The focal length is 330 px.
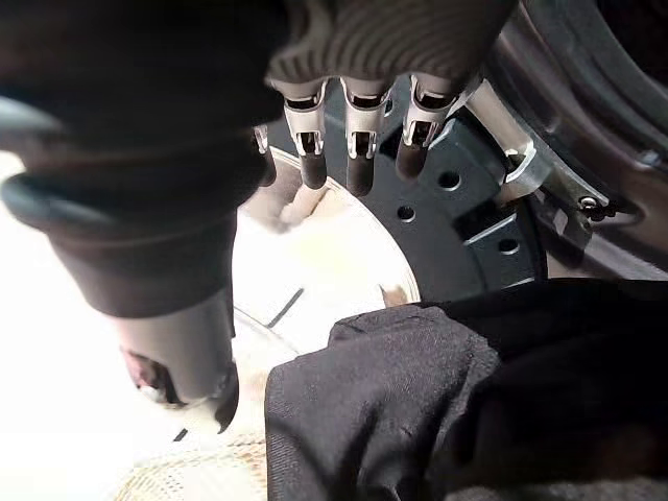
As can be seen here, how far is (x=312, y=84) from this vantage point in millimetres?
116

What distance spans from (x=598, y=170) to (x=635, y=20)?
0.266 ft

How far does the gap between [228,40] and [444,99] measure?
0.301 ft

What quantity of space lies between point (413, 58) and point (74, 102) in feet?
0.204

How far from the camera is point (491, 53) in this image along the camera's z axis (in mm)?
177

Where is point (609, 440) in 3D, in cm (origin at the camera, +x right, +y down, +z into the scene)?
(7.8, 4.7, 8.8)

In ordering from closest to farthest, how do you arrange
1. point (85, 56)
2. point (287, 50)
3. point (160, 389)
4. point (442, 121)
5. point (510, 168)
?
point (85, 56)
point (287, 50)
point (160, 389)
point (442, 121)
point (510, 168)

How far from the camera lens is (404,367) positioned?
0.427ft

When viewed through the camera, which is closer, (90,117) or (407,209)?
(90,117)

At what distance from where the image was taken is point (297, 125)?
0.145 metres

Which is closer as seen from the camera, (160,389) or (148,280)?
(148,280)

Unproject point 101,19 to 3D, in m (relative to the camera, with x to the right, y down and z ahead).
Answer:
(-0.026, -0.029, 0.039)

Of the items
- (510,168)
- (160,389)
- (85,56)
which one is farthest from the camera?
(510,168)

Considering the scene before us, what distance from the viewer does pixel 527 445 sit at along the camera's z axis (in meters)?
0.095

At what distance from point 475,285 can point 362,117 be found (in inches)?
6.19

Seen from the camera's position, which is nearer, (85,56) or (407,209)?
(85,56)

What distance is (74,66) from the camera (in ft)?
0.132

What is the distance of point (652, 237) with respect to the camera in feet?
0.659

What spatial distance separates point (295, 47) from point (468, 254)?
0.203 meters

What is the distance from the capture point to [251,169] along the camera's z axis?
2.53 inches

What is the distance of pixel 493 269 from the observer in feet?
0.749

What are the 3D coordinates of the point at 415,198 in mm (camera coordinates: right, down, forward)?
(65, -45, 220)
